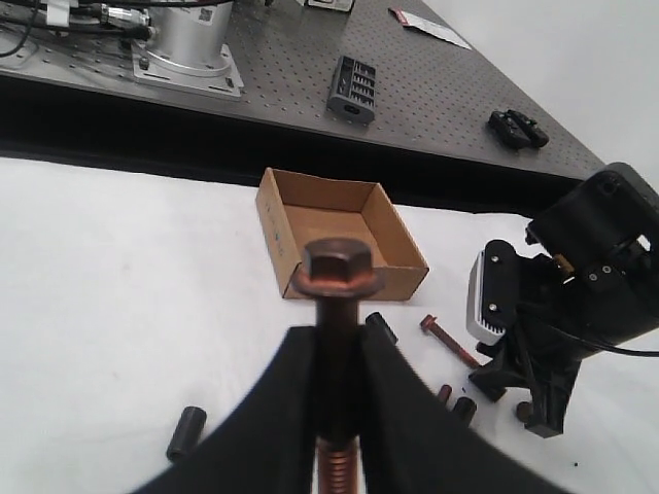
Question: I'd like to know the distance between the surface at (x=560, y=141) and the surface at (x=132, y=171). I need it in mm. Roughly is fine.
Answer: 803 mm

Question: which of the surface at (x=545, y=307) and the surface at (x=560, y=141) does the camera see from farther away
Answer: The surface at (x=560, y=141)

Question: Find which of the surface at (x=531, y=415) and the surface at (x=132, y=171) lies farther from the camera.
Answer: The surface at (x=132, y=171)

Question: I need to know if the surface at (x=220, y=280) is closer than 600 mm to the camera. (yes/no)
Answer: Yes

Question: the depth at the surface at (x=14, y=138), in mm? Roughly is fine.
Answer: 560 mm

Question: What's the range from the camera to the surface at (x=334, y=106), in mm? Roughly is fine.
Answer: 720 mm

